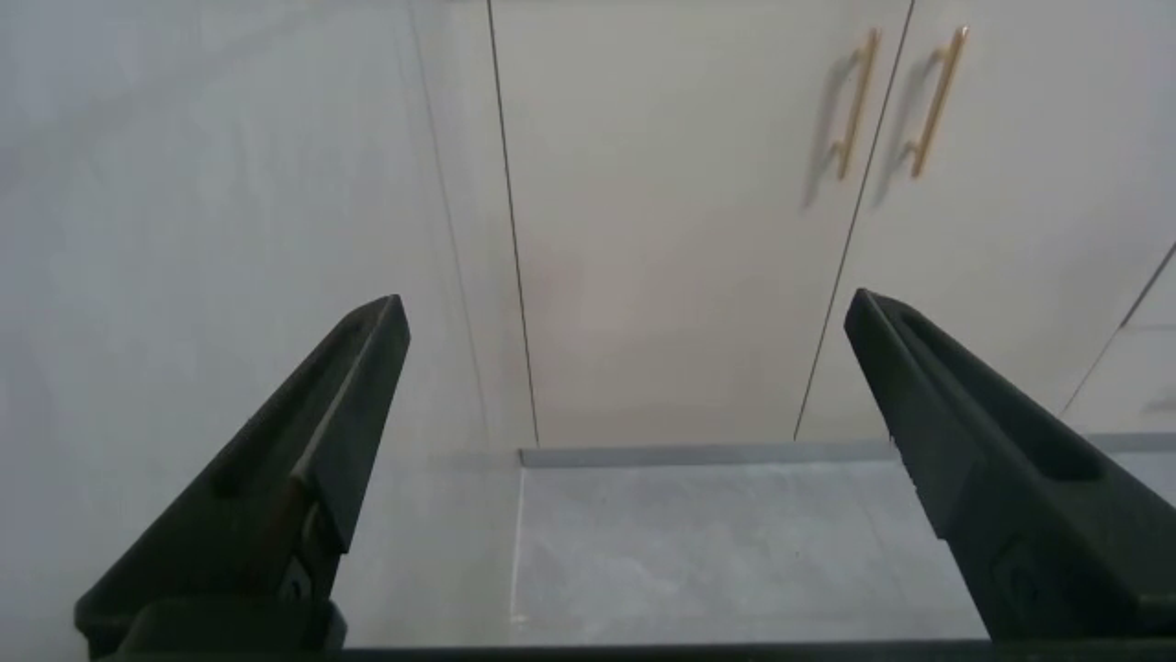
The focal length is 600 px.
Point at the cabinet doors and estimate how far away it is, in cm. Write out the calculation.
Position in the image: (680, 219)
Endpoints: (515, 222), (846, 222)
Size in pixels = 846 - 515 = 331 px
Physical size ≈ 37.7 cm
Distance from the camera = focal length · physical size / size in pixels = 600 · 37.7 / 331 = 68.3 cm
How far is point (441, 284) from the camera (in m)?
0.48
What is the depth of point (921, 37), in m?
0.56
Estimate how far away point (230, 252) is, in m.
0.20
